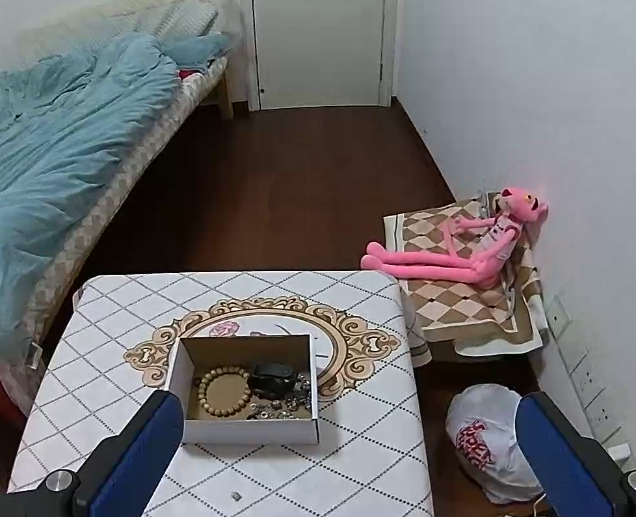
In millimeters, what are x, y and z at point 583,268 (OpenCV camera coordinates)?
(529, 14, 678)

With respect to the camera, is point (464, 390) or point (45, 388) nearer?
point (45, 388)

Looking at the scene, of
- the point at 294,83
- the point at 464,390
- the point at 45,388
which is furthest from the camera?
the point at 294,83

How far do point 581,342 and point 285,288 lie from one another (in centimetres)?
60.1

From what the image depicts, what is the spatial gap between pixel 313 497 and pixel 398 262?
0.69 metres

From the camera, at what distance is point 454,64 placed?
1341 mm

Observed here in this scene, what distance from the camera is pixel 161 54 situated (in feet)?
5.03

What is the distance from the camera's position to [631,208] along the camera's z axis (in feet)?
1.71

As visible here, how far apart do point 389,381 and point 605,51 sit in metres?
0.70

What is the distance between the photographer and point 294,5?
6.673 feet

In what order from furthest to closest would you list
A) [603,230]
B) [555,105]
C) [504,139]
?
[504,139]
[555,105]
[603,230]

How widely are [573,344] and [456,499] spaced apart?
427 millimetres

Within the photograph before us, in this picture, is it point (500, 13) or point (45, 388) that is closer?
point (45, 388)

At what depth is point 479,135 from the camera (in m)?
1.18

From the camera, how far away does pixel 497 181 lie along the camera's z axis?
1081 mm

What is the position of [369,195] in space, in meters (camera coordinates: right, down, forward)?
(0.215, -0.265, 1.669)

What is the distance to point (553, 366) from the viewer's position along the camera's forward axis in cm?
78.1

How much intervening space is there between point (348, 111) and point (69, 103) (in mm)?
1663

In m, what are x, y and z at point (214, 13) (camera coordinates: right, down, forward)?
(-0.599, -1.373, 1.896)

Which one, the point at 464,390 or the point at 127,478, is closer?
the point at 127,478

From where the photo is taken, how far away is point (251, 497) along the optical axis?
392 mm

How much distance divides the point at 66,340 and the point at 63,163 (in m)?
0.48

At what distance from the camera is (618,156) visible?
0.54 meters
